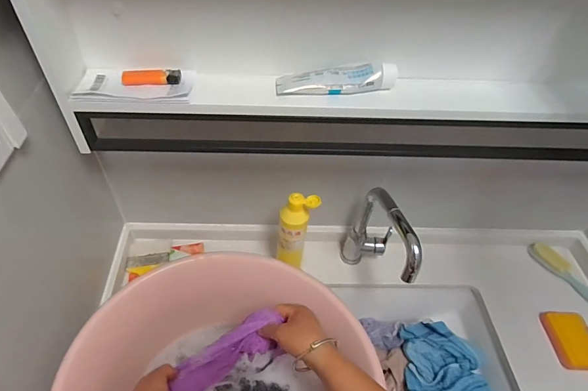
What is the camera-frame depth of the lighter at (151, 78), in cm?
51.7
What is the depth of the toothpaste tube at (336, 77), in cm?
51.0
